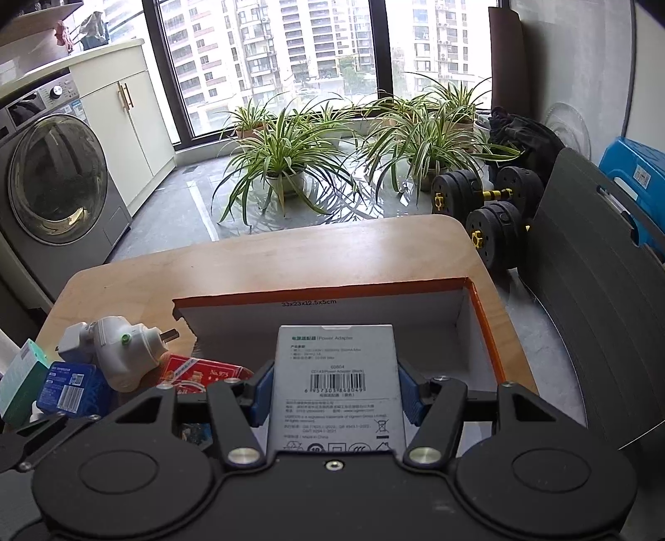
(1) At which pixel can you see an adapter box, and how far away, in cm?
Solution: <336, 375>, 11.6 cm
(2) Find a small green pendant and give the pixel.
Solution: I can't spot any small green pendant.
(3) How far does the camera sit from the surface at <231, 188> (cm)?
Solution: 130.3 cm
